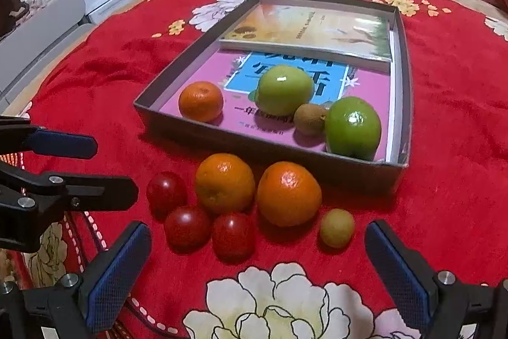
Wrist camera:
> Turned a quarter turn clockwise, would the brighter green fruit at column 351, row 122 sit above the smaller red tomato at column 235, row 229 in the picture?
no
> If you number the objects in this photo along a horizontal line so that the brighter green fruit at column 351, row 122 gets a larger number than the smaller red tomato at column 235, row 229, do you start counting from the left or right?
left
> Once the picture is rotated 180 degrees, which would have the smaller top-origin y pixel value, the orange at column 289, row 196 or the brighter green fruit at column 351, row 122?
the orange
